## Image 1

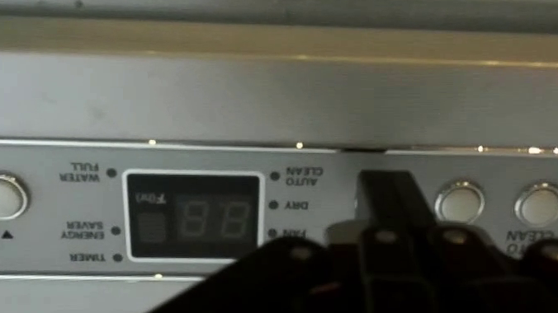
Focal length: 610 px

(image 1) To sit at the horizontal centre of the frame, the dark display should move right.
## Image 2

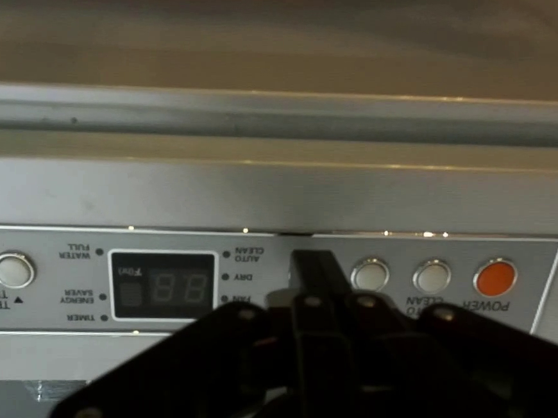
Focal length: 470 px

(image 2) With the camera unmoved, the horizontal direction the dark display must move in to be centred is right.
